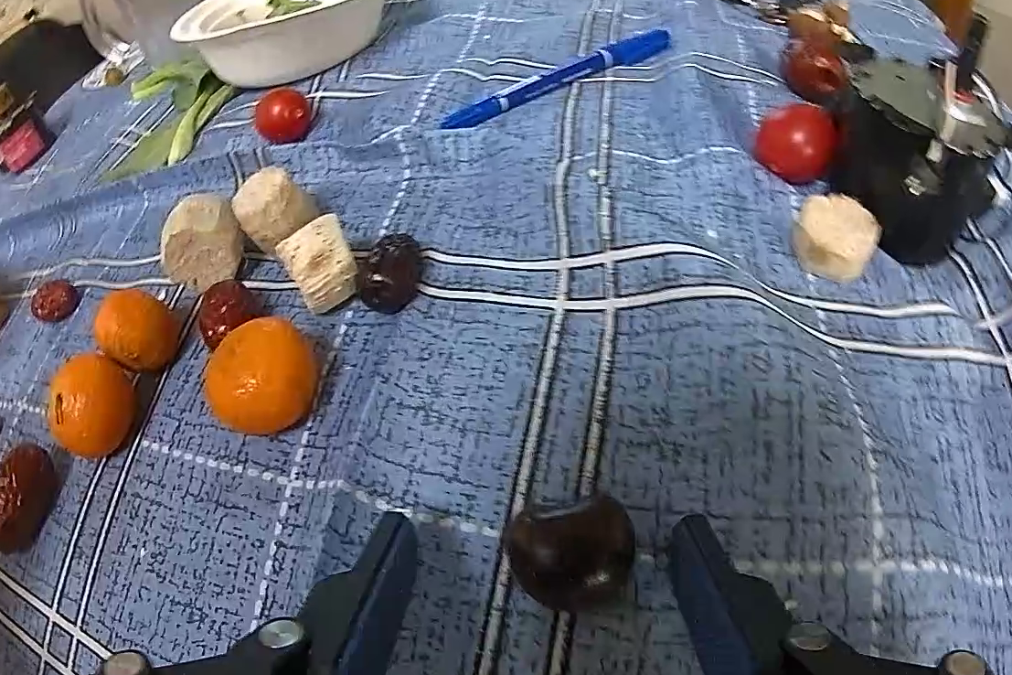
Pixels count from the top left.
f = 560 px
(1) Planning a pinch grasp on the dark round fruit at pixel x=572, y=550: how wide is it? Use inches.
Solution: approx. 1.1in
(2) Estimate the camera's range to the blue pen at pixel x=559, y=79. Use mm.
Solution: approx. 239mm
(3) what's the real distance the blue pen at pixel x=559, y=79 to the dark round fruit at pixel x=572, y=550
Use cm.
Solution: approx. 21.8cm
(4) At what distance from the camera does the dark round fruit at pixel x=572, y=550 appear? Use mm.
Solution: approx. 110mm
